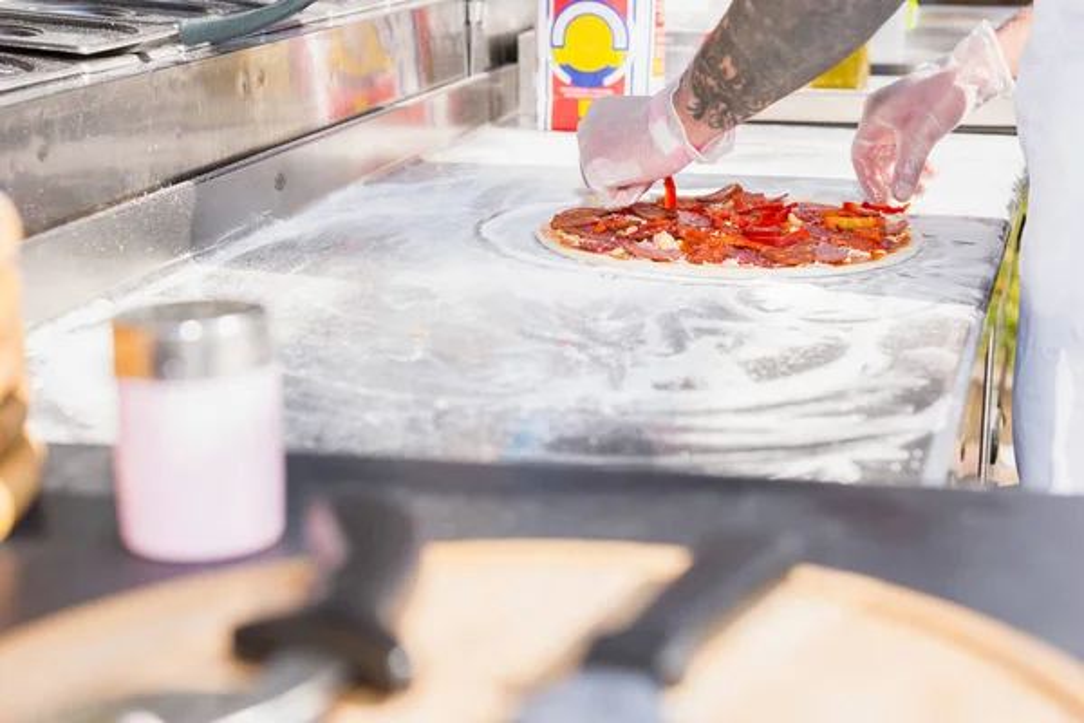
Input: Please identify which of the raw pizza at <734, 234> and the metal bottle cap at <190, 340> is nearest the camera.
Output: metal bottle cap
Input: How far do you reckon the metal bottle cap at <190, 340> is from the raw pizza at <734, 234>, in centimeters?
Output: 72
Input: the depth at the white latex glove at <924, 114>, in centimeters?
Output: 178
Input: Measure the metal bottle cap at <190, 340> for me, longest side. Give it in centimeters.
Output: 7
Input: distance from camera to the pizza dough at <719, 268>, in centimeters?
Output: 157
